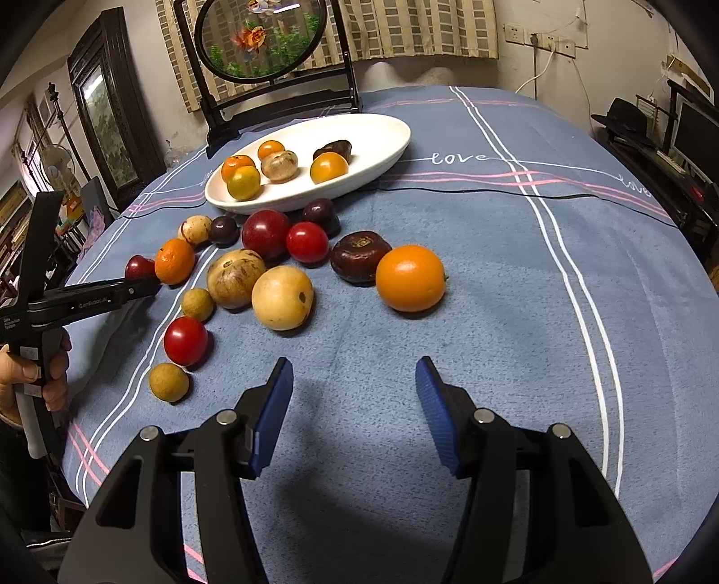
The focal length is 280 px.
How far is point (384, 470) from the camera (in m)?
0.104
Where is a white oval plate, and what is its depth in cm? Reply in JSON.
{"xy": [380, 139], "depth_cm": 31.4}
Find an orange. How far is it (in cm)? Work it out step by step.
Pixel: (410, 278)
Opposite edges: (375, 278), (445, 278)
Size in the image = 445 − 375 = 70 px
Real size ≈ 3.7 cm
Depth = focal length × real size ÷ size in the image = 280 × 3.7 ÷ 70 = 14.8 cm
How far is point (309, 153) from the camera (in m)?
0.344
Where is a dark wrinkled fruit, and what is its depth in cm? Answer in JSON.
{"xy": [355, 256], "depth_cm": 16.8}
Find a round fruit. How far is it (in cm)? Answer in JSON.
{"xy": [283, 294], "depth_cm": 14.9}
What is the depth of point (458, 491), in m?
0.090
